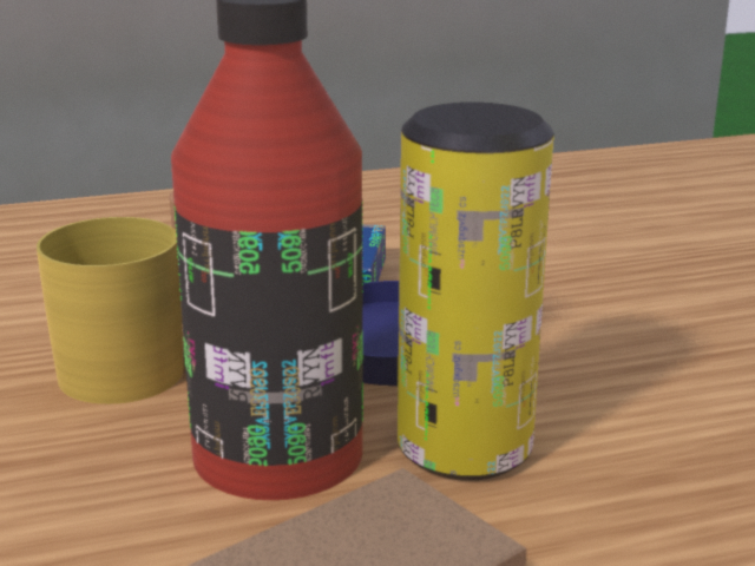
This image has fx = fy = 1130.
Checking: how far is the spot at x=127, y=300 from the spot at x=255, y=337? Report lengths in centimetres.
9.5cm
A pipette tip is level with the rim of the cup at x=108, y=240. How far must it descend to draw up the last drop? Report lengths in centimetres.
5.5cm
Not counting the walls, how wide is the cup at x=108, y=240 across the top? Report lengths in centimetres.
5.6cm
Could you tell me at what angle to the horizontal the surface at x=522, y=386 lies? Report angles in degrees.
90 degrees
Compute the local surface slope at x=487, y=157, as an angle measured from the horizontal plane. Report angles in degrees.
88 degrees
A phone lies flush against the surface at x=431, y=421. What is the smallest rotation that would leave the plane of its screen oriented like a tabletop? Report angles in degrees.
90 degrees
